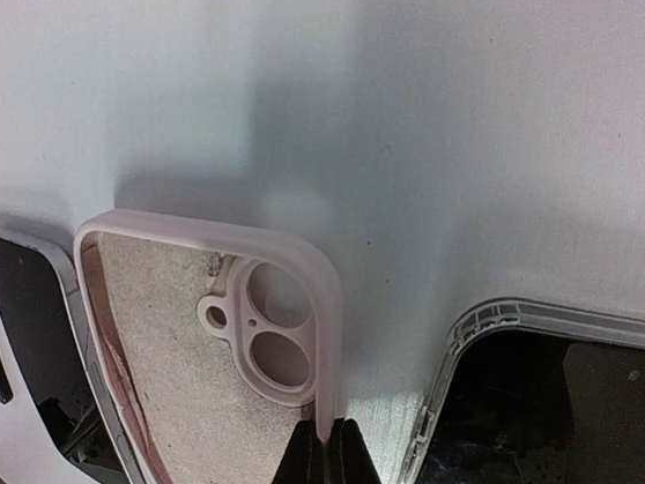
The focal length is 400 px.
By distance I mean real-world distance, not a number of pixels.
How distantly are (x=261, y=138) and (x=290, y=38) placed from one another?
0.078ft

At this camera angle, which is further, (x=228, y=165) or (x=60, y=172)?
(x=60, y=172)

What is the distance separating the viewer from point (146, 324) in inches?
4.50

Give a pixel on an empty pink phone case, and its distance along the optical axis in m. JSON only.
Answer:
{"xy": [179, 362], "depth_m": 0.115}

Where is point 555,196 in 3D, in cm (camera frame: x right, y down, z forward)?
(4.8, -0.9, 7.2)

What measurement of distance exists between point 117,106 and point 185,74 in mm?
26

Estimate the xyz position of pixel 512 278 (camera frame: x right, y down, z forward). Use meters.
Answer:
(0.042, 0.008, 0.080)

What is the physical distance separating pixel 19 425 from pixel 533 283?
32.5cm

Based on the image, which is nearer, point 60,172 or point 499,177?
point 499,177

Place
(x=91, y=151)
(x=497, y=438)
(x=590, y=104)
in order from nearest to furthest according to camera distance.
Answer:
(x=590, y=104) → (x=497, y=438) → (x=91, y=151)

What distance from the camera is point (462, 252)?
0.08 m

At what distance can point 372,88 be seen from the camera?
0.255 ft

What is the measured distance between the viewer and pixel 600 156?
66 mm

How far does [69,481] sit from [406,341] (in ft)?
0.90

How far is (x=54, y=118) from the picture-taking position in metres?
0.11

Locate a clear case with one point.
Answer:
(504, 314)

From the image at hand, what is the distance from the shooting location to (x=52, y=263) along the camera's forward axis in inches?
4.50

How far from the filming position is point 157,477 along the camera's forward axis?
0.471 ft

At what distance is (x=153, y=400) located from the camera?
127 mm
